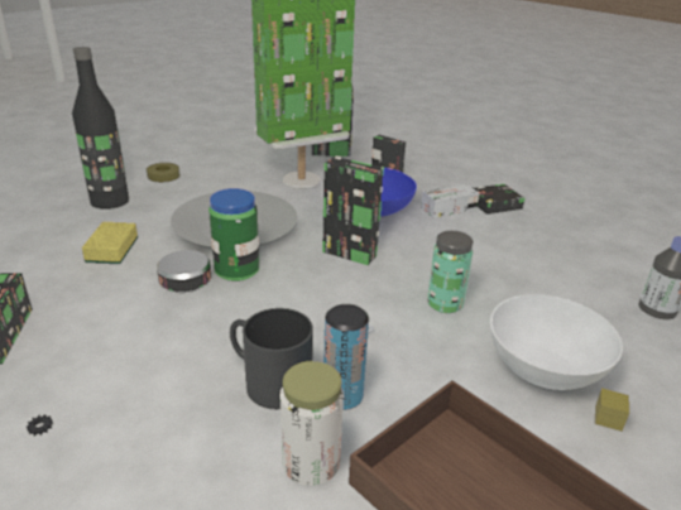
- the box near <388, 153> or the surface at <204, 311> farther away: The box near <388, 153>
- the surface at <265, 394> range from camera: 74cm
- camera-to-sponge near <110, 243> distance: 103cm
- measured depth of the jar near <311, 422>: 60cm
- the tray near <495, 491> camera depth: 65cm
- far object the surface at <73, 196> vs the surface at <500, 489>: The surface at <73, 196>
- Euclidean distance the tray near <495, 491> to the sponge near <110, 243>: 73cm
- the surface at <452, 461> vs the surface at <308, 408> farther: The surface at <452, 461>
